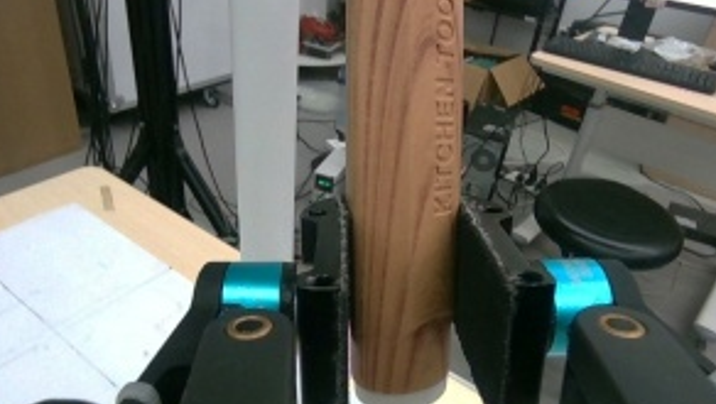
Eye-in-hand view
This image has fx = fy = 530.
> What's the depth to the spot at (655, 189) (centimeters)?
Somewhere near 205.3 cm.
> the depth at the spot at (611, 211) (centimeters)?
It's roughly 119.6 cm from the lens.
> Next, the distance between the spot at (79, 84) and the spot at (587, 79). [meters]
1.797 m or so.
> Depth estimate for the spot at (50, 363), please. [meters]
I'd say 0.455 m.
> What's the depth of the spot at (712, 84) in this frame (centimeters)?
That's 134.0 cm.
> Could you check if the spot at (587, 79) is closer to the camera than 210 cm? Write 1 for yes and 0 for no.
1
